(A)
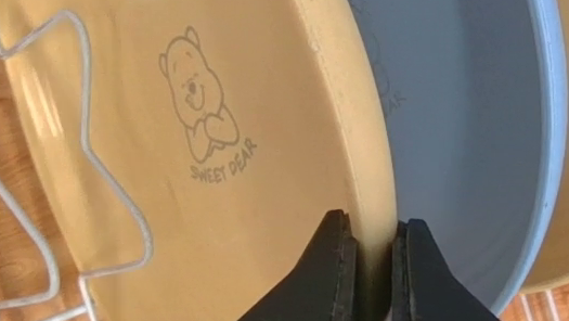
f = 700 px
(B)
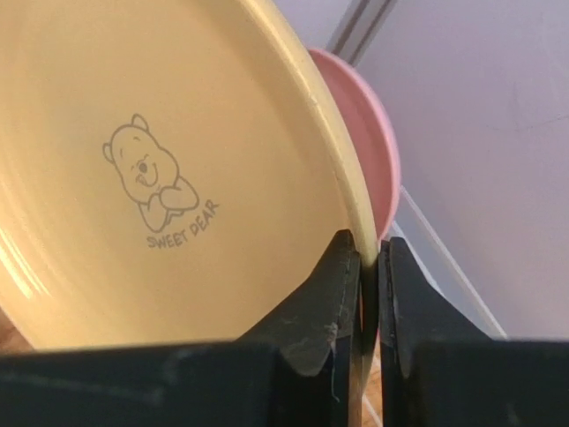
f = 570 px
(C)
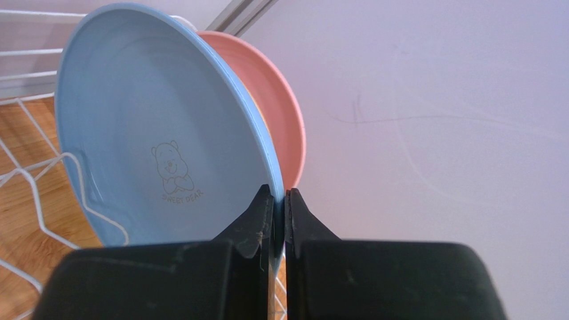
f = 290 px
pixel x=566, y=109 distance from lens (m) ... 0.288
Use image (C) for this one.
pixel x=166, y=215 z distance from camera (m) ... 0.206
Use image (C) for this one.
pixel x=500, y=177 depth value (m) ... 0.333
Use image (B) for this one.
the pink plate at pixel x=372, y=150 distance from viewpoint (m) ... 0.449
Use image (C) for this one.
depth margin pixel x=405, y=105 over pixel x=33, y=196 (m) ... 0.100
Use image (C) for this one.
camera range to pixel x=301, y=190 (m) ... 0.459
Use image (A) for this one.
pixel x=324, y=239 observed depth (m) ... 0.121
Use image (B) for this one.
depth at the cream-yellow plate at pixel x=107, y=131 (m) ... 0.189
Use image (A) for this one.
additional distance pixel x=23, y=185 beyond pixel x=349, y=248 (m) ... 0.178
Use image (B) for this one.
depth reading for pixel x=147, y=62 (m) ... 0.169
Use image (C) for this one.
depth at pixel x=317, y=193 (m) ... 0.449
